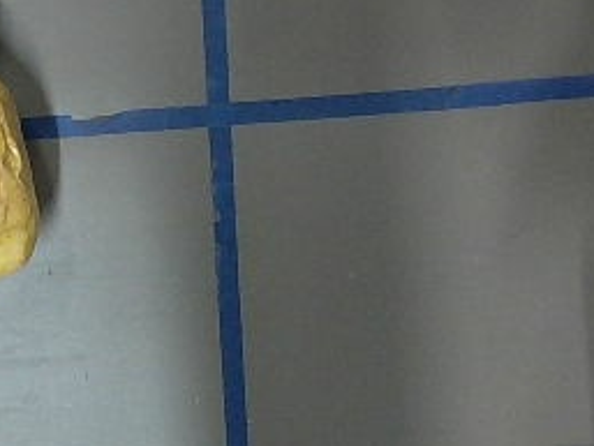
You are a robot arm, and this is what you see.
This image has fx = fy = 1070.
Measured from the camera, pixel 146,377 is 46.9 cm away.
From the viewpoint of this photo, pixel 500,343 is 49.1 cm away.
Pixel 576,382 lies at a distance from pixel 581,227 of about 6.9 cm.
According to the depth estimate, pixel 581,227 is 48.8 cm from the camera.
